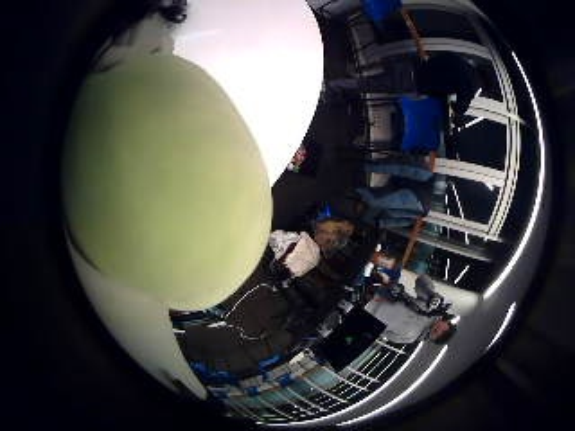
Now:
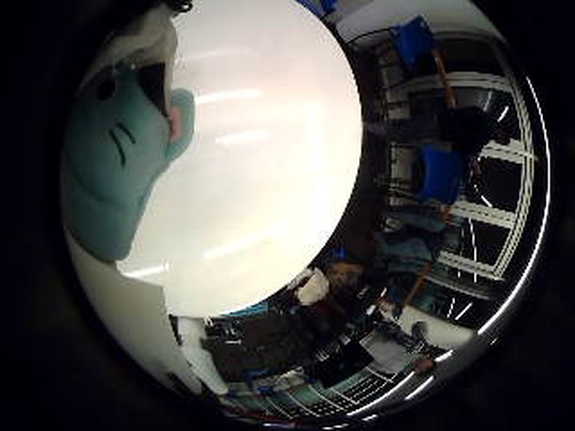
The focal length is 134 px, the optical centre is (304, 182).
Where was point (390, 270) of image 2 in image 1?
[381, 226]
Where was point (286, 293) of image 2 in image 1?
[275, 264]
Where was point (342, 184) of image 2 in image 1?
[304, 84]
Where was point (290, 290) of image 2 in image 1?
[278, 259]
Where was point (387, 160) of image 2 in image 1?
[364, 122]
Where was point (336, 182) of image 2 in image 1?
[296, 80]
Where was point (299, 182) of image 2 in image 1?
[250, 70]
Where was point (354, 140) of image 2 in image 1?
[313, 50]
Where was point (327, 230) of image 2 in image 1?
[293, 136]
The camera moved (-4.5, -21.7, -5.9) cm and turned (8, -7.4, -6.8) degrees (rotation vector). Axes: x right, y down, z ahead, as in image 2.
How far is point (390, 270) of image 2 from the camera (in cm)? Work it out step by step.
In image 1: (381, 226)
Lens distortion: too large to triangulate
Estimated depth ≈ 105.1 cm
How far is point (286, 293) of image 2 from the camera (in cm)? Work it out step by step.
In image 1: (275, 264)
Lens distortion: too large to triangulate
Estimated depth ≈ 98.3 cm
